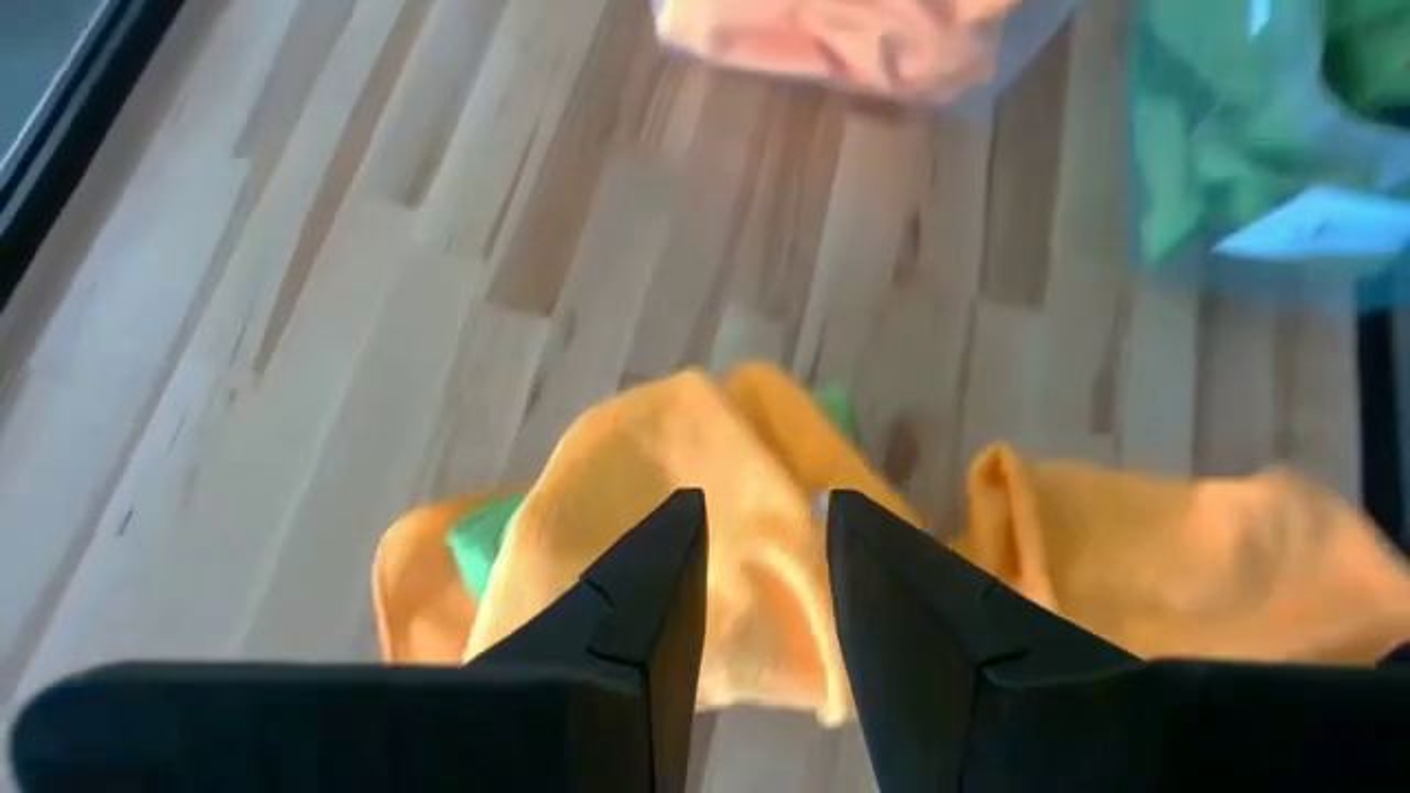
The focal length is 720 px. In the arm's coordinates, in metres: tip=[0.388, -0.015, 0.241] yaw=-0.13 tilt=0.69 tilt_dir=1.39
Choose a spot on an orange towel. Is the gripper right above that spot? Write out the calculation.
Orange towel: at (1230, 569)
Where the gripper would land: (713, 614)
Gap right in the picture ≈ 0.248 m
Gap up in the picture ≈ 0.019 m
Picture right, in the arm's axes = (cos(yaw), sin(yaw)) = (cos(-0.13), sin(-0.13)) = (0.992, -0.130)
Picture up, in the arm's axes = (-sin(yaw), cos(yaw)) = (0.130, 0.992)
Move = gap right × picture right + gap up × picture up = 0.248 × (0.992, -0.130) + 0.019 × (0.130, 0.992) = (0.248, -0.013) m
Target = tip + move = (0.388, -0.015) + (0.248, -0.013) = (0.636, -0.028) m
Length of the move = √(0.248² + (-0.013)²) = 0.248 m
Lined up (within 0.02 m)? 0.248 ≥ 0.02, so no
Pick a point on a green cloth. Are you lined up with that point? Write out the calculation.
Green cloth: at (476, 531)
Where the gripper would land: (713, 614)
Gap right in the picture ≈ -0.109 m
Gap up in the picture ≈ 0.035 m
Picture right, in the arm's axes = (cos(yaw), sin(yaw)) = (cos(-0.13), sin(-0.13)) = (0.992, -0.130)
Picture up, in the arm's axes = (-sin(yaw), cos(yaw)) = (0.130, 0.992)
Move = gap right × picture right + gap up × picture up = -0.109 × (0.992, -0.130) + 0.035 × (0.130, 0.992) = (-0.104, 0.049) m
Target = tip + move = (0.388, -0.015) + (-0.104, 0.049) = (0.284, 0.034) m
Length of the move = √((-0.104)² + 0.049²) = 0.115 m
Lined up (within 0.02 m)? 0.115 ≥ 0.02, so no
